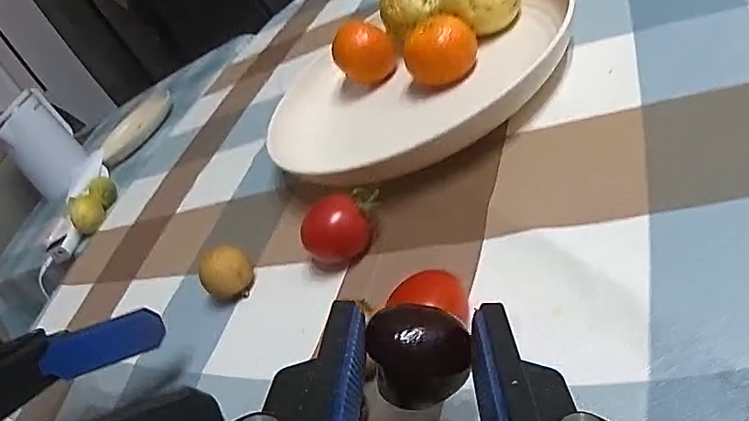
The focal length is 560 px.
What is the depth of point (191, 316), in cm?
28.3
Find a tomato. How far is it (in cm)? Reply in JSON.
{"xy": [335, 232], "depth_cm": 23.7}
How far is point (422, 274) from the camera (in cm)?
19.1
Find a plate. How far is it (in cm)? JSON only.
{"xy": [335, 133], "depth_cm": 34.4}
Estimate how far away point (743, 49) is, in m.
0.22
